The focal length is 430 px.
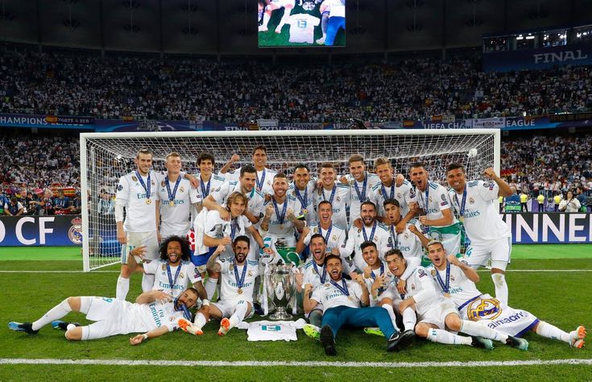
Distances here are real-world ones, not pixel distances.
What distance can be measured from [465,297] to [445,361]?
3.30 ft

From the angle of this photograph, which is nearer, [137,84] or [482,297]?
[482,297]

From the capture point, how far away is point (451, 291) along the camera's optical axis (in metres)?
4.55

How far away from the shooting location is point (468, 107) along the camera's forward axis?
26.8 metres

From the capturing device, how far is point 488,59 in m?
28.2

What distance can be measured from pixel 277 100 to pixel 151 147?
2056 centimetres

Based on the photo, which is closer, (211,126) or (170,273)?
(170,273)

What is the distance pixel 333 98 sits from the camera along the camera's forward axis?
28.8 m

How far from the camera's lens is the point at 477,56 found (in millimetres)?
29531

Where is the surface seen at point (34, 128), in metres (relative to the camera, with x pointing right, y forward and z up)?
(-15.24, 24.91, 3.63)

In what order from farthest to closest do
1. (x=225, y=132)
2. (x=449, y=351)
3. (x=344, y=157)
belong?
(x=344, y=157) → (x=225, y=132) → (x=449, y=351)

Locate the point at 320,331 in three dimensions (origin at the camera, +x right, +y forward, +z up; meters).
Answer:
(0.24, 4.09, -1.34)

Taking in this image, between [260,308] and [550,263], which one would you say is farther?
[550,263]

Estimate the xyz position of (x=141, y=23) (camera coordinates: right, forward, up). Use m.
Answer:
(-10.31, 28.52, 11.14)

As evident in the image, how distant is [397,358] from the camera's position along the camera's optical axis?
3775mm

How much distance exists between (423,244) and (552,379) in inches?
99.3

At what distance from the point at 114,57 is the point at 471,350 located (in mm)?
30504

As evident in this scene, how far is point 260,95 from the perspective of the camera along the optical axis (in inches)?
1142

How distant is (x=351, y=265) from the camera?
5.32m

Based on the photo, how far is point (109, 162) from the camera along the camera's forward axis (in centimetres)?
888

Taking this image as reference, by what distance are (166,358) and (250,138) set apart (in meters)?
4.87

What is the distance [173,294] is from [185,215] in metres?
1.46

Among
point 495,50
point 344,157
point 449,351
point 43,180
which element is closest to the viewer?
point 449,351
